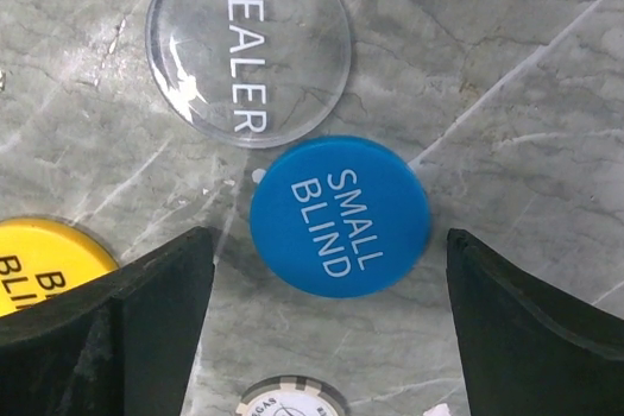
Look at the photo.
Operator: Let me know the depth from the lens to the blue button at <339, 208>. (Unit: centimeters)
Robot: 14.3cm
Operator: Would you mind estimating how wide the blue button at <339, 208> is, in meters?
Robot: 0.050m
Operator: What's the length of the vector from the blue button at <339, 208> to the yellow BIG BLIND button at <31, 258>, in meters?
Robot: 0.093m
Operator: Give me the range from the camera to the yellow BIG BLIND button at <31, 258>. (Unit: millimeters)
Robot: 151mm
